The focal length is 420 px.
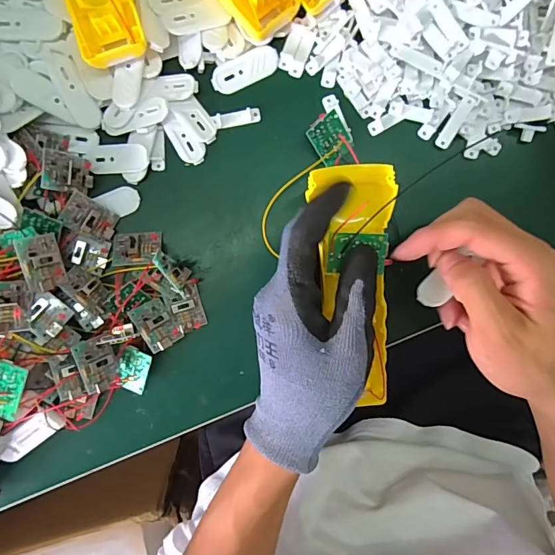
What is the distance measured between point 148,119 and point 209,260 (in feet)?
0.355

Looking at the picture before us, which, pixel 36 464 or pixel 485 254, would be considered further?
pixel 36 464

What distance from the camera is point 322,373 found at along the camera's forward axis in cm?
23.6

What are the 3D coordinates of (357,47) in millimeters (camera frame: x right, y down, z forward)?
(56, -162, 299)

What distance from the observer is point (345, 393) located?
0.787 feet

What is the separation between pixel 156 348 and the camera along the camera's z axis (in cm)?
29.6

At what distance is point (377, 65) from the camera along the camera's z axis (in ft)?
0.947

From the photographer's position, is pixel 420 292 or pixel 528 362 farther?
pixel 420 292

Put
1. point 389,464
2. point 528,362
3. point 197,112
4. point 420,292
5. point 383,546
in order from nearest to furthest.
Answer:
point 528,362 → point 420,292 → point 197,112 → point 383,546 → point 389,464

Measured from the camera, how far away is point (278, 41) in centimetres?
30.3

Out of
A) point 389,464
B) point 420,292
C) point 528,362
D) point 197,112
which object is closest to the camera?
point 528,362

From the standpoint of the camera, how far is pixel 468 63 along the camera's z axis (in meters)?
0.297

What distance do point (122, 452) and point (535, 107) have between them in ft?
1.304

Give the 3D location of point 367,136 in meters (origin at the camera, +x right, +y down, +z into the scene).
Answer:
(0.066, -0.104, 0.313)

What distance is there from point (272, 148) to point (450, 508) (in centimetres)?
31.9

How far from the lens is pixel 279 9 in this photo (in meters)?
0.289

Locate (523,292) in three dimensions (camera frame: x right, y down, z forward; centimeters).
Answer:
(13.2, 0.8, 22.6)

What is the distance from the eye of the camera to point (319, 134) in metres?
0.295

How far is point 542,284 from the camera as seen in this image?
222 millimetres

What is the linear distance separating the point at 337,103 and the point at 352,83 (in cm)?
1.7

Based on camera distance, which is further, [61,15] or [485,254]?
[61,15]

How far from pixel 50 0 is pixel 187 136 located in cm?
11.8

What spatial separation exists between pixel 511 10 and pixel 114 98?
27.1 centimetres
